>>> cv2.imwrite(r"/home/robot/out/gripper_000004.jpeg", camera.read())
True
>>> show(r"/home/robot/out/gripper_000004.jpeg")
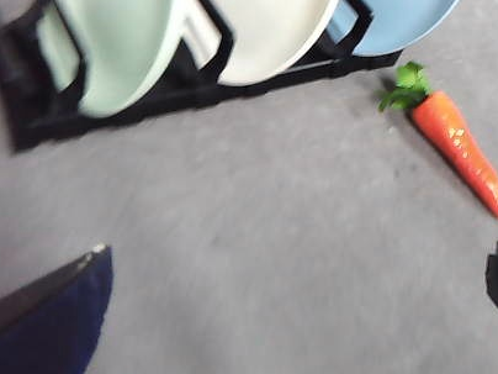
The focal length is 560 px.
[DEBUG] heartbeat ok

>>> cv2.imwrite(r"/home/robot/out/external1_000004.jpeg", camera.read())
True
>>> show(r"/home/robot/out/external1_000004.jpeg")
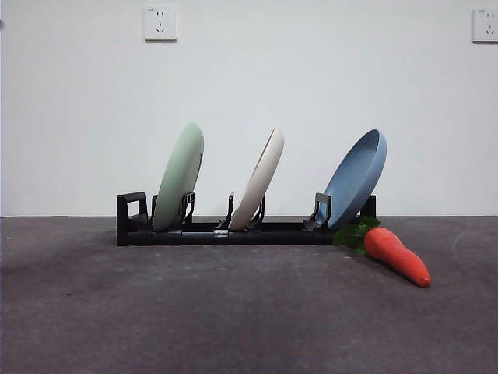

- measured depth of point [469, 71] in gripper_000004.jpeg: 638 mm
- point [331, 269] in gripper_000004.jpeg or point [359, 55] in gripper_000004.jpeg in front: point [331, 269] in gripper_000004.jpeg
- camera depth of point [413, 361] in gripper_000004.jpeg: 407 mm
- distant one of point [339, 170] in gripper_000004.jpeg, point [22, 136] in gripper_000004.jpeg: point [339, 170] in gripper_000004.jpeg
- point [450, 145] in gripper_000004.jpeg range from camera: 520 mm
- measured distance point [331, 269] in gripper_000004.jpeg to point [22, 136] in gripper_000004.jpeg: 250 mm
